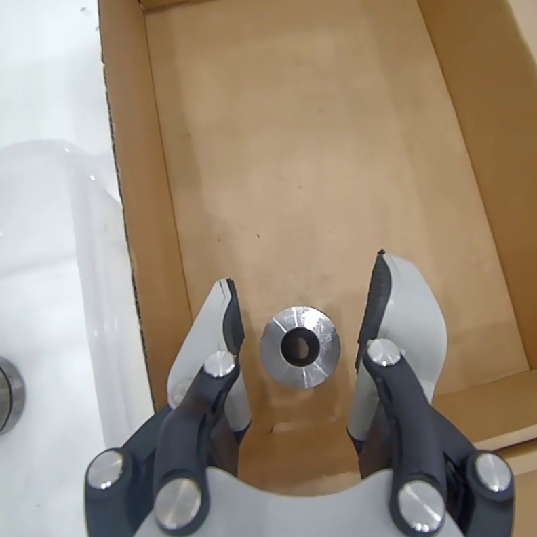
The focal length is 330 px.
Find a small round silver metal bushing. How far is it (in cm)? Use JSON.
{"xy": [300, 345], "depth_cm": 15.3}
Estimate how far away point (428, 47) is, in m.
0.226
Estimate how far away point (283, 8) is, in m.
0.226
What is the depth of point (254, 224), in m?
0.206
